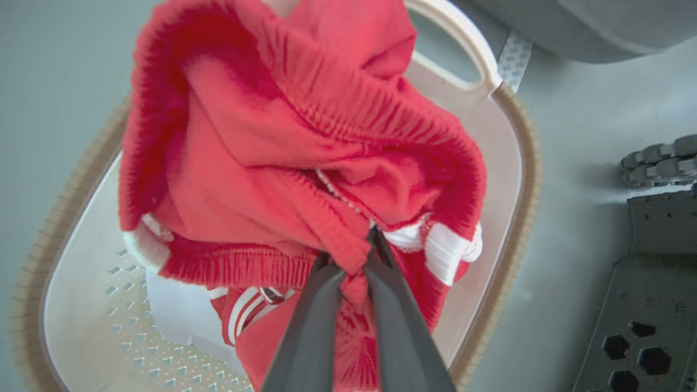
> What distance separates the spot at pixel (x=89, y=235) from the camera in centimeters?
14.9
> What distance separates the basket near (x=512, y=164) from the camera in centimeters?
18.0
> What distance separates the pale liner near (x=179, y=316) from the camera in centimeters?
20.9
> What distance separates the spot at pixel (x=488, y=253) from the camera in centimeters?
17.4
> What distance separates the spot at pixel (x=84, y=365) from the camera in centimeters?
14.5
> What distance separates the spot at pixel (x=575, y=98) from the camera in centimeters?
37.5
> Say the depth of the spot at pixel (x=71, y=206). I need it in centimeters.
13.3
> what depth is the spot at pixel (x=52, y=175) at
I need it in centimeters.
26.8
